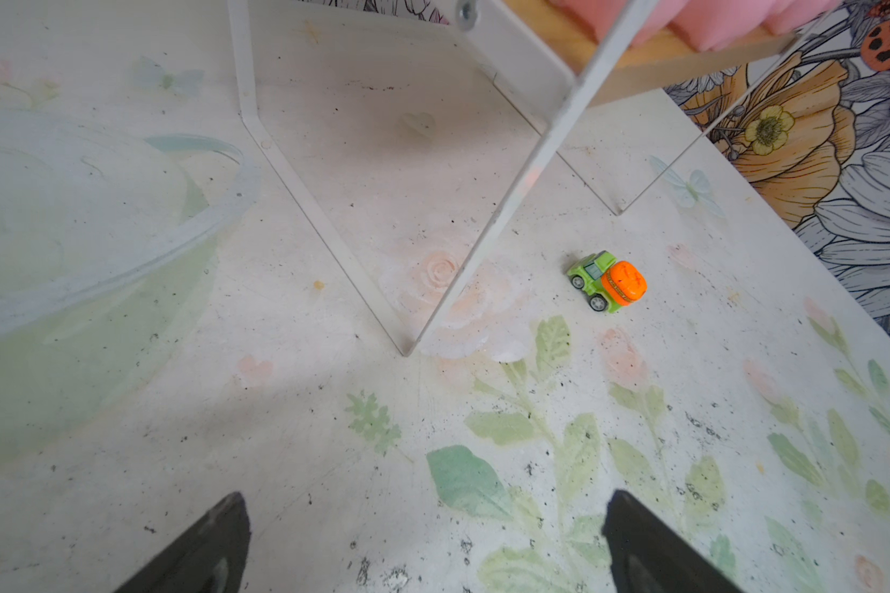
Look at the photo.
The orange-and-green car at pixel (605, 277) lies ahead of the gripper tips, along the gripper axis, by 20cm.
The TCP must translate sideways to align with the orange-and-green car at pixel (605, 277), by 14cm to the right.
